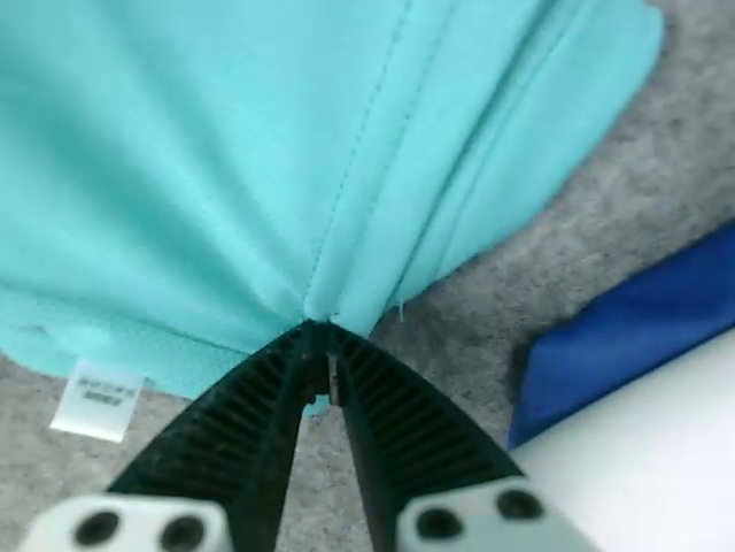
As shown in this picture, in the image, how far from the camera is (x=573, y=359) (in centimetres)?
12.0

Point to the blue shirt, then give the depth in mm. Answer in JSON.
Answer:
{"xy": [642, 334], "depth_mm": 113}

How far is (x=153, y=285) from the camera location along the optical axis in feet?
0.429

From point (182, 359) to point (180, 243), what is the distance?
32 mm

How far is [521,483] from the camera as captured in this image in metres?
0.081

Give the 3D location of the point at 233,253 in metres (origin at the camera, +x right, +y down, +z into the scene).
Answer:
(-0.031, -0.004, 0.129)

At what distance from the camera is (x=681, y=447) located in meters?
0.098

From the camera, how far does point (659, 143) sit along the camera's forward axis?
11.1cm

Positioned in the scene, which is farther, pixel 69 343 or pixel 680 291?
pixel 69 343

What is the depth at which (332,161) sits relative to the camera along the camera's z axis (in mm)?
118

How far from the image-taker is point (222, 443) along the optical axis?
0.298 ft

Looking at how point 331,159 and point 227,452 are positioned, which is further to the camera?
point 331,159

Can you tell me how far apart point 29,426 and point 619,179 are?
17.7cm

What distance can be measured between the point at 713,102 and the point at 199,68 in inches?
4.23

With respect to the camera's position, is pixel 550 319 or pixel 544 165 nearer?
pixel 544 165

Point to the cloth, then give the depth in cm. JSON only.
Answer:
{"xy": [287, 150], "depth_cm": 11.8}

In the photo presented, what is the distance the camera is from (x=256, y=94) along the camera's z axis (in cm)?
11.3

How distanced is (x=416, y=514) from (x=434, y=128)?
7.4 centimetres

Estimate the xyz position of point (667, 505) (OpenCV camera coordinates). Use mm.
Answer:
(57, 44, 97)

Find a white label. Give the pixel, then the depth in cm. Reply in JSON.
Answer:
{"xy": [101, 399], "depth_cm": 15.1}
